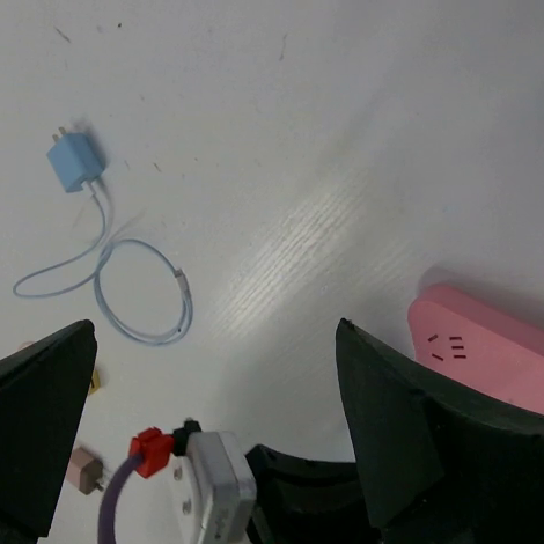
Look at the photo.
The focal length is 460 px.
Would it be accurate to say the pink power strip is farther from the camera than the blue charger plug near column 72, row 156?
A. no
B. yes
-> A
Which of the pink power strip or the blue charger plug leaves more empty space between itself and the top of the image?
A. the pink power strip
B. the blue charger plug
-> A
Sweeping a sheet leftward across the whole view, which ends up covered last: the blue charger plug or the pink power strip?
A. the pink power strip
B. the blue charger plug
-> B
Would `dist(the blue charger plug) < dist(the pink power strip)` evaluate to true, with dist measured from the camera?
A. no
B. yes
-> A
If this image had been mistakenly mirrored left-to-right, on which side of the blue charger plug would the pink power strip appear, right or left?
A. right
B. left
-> B
